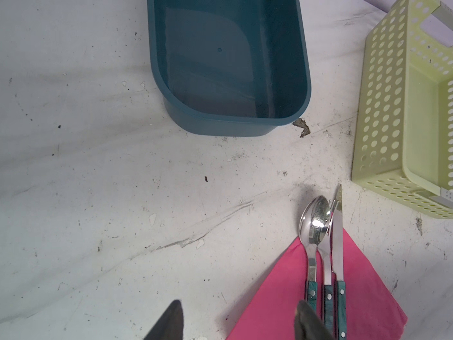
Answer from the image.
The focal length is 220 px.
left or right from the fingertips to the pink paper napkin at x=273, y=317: right
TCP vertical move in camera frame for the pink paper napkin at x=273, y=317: down
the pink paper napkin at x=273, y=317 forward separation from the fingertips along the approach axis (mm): 96
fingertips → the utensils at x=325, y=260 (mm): 215
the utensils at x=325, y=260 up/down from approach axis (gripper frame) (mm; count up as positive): -111
